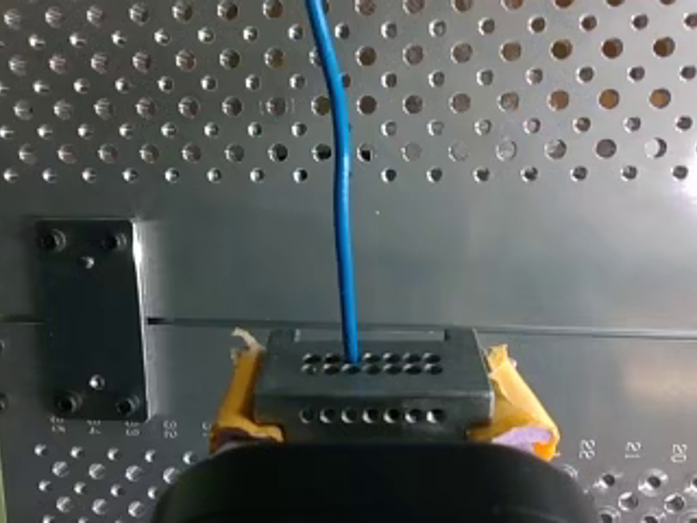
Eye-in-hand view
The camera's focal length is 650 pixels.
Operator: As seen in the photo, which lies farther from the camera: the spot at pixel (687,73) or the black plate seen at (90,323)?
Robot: Probably the black plate seen at (90,323).
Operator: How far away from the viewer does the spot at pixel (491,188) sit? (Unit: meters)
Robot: Looks like 0.284 m.
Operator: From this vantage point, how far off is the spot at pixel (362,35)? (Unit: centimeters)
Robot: 28.1 cm or so.
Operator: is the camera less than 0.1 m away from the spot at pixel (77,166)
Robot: no
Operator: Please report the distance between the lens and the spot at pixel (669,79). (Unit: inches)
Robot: I'd estimate 10.5 in.
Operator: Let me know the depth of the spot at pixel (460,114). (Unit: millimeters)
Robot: Around 280 mm.
